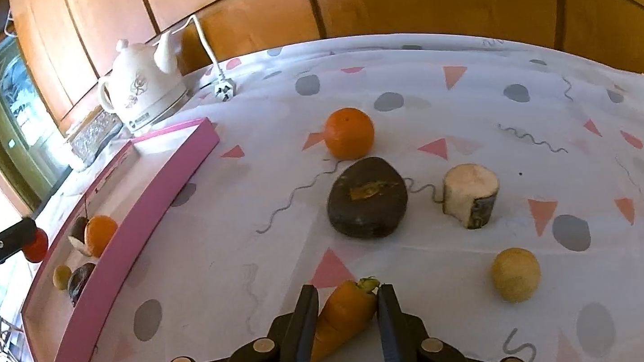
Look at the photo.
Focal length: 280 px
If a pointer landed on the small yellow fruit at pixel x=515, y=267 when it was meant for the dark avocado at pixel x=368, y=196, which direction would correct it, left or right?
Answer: left
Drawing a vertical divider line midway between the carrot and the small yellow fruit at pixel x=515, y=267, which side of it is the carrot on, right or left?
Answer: left
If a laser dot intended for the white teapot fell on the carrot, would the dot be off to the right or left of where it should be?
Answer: right
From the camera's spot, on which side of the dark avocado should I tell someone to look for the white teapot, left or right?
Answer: left
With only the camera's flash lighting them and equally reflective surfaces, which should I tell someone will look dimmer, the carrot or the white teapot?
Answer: the white teapot
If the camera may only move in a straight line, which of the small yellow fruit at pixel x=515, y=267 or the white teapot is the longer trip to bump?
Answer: the white teapot
